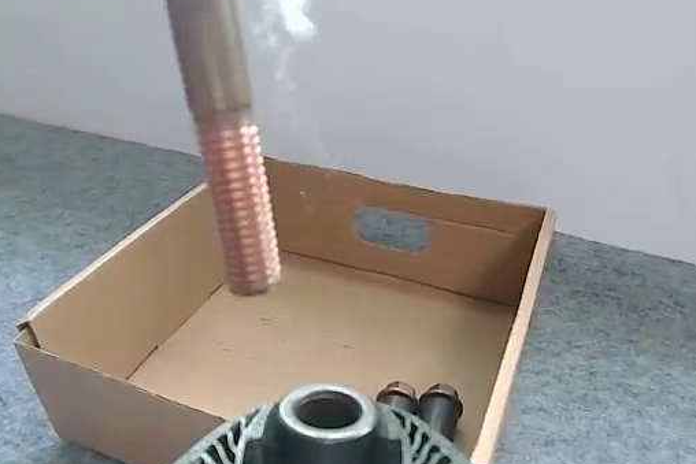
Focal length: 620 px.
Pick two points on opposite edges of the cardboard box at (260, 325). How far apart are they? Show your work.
Physical span ≈ 19.0 cm
Edges: (60, 288), (514, 372)
Apparent span = √((514 − 60)² + (372 − 288)²) = 462 px
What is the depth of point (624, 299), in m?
0.386
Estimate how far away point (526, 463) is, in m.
0.281
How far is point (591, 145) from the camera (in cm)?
40.5
